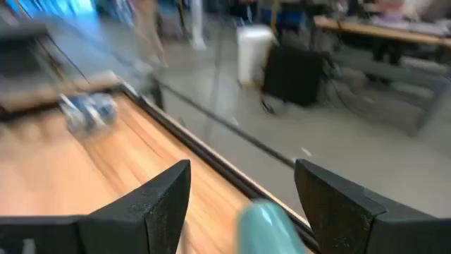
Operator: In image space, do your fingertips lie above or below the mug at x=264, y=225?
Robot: In the photo, the fingertips are above the mug at x=264, y=225.
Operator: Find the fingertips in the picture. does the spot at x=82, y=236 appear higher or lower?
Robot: In the picture, the spot at x=82, y=236 appears lower than the fingertips.
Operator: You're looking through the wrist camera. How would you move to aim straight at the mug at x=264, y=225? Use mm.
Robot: Approximately 43 mm to the right and 167 mm down.
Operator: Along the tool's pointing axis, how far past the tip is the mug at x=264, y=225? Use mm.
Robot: 138 mm forward.
